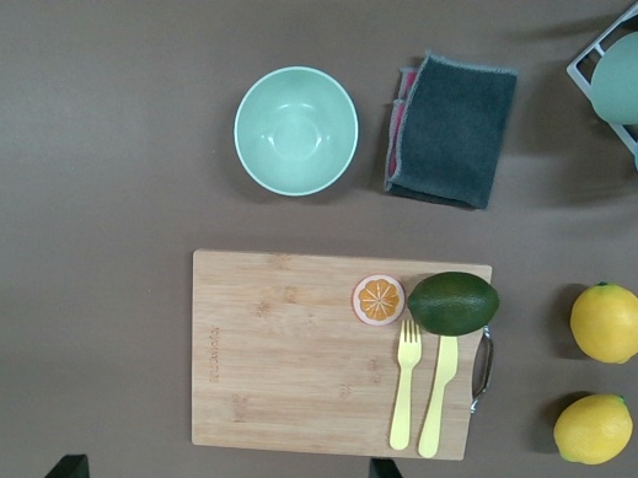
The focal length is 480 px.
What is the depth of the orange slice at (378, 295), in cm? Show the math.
True size ≈ 5.6 cm
Edge pixels: (378, 274), (378, 325)
Size in the image = 325 - 274 = 51 px
Depth = focal length · true size / size in the image = 480 · 5.6 / 51 = 52.7 cm
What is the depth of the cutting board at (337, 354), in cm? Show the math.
True size ≈ 23.7 cm
Edge pixels: (332, 453), (342, 258)
Size in the image = √((342 - 332)² + (453 - 258)²) = 195 px
Depth = focal length · true size / size in the image = 480 · 23.7 / 195 = 58.3 cm
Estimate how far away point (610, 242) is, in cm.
51.5
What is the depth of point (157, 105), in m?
0.510
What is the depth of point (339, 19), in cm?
48.4
